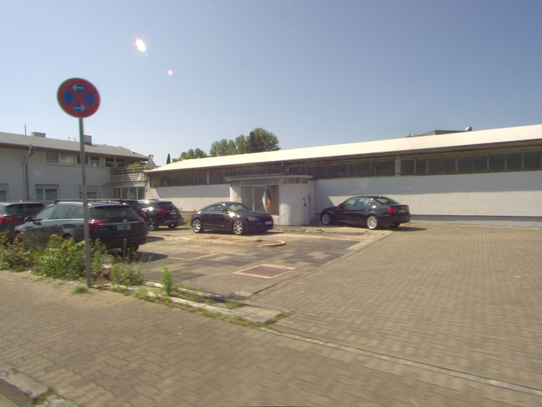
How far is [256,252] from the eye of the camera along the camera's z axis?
946cm

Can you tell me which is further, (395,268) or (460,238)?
(460,238)

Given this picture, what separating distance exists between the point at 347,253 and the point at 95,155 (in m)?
25.6

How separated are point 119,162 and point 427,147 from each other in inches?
1147

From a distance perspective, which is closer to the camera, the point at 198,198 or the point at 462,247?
the point at 462,247

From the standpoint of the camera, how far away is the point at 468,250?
933 cm

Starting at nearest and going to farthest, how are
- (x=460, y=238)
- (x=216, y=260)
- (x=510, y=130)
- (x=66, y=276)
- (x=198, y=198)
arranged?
(x=66, y=276) < (x=216, y=260) < (x=460, y=238) < (x=510, y=130) < (x=198, y=198)

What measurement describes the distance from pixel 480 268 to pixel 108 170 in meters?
30.2

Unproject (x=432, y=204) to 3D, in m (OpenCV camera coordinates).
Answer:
(7.86, 0.07, 16.08)

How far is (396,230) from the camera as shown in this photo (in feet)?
46.8

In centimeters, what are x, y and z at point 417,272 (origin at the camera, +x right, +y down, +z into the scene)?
(294, 134, 664)

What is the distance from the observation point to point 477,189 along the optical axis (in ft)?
49.5

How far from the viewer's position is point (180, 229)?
16843 mm

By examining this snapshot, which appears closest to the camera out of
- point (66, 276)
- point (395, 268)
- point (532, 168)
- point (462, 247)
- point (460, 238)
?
point (66, 276)

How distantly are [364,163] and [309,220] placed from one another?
435cm

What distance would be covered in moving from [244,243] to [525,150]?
12.7m

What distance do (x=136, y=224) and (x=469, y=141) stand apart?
15.3 metres

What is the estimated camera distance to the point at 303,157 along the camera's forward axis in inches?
799

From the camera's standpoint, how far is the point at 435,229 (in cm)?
1447

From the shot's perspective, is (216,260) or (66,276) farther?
(216,260)

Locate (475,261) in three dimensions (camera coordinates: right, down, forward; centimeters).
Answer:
(484, 132, 780)

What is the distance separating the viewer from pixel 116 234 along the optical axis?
26.8 feet

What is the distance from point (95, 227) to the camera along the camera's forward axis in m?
8.01
